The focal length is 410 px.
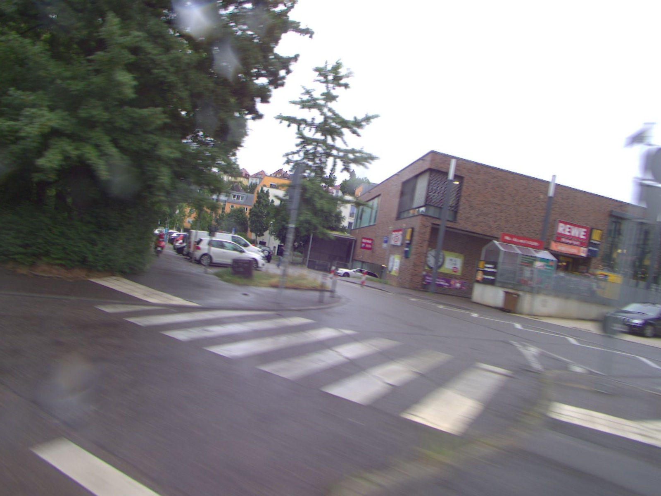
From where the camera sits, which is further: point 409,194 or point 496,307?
point 409,194

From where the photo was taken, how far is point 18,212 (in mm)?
9281

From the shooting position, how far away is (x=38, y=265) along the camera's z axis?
9071 millimetres

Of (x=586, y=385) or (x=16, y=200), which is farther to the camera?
(x=16, y=200)

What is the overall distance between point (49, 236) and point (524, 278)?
22577 millimetres

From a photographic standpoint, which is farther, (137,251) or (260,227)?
(260,227)

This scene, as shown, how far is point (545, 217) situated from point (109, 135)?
2550 cm

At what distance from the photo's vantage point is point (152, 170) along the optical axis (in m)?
8.92

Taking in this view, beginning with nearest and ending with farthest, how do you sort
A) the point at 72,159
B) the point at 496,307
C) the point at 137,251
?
the point at 72,159 < the point at 137,251 < the point at 496,307

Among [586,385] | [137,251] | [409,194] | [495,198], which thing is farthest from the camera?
[409,194]

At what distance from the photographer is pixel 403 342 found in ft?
27.8

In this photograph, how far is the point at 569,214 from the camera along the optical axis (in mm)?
31085

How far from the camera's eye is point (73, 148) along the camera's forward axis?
8089 mm

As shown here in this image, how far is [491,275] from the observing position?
76.1 ft

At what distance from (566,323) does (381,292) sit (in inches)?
340

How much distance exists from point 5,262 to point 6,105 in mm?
3870

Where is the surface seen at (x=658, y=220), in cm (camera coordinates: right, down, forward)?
(532, -43, 683)

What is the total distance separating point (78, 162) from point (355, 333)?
6646mm

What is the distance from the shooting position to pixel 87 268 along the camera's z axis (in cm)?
948

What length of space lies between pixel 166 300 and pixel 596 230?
109 feet

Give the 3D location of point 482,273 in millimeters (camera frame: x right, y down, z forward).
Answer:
(8789, 1415, 23900)

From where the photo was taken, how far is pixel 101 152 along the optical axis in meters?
8.02

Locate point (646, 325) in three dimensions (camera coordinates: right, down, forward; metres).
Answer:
(13.50, 3.19, 17.83)
